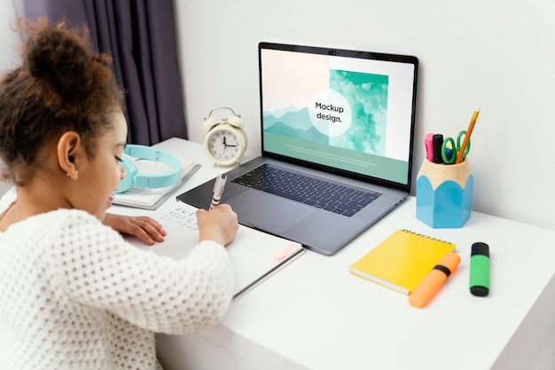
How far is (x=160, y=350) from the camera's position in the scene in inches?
37.4

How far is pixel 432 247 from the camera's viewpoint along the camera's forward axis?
95 centimetres

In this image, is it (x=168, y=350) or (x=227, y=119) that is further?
(x=227, y=119)

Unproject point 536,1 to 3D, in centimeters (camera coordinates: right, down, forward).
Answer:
(42, -30, 93)

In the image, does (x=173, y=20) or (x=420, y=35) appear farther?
(x=173, y=20)

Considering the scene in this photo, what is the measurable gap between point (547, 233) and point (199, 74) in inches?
36.8

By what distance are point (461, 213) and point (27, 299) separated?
71 cm

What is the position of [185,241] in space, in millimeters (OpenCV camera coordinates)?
(-159, 99, 999)

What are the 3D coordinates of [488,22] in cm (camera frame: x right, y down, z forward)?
(36, -28, 99)

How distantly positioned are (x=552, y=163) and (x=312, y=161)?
0.49m

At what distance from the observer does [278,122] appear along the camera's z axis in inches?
52.1

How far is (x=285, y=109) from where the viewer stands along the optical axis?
1.29 meters

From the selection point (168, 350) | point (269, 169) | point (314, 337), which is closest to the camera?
point (314, 337)

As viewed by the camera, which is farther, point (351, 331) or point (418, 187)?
point (418, 187)

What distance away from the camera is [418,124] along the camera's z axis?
1.13m

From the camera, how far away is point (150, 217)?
3.45 ft

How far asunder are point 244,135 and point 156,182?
241mm

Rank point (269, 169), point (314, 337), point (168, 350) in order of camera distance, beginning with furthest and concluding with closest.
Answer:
1. point (269, 169)
2. point (168, 350)
3. point (314, 337)

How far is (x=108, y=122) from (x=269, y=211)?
0.40 metres

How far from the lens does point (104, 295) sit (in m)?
0.72

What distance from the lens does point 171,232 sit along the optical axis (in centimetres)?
104

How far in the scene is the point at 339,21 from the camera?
118cm

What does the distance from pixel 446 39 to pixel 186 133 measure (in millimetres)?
820
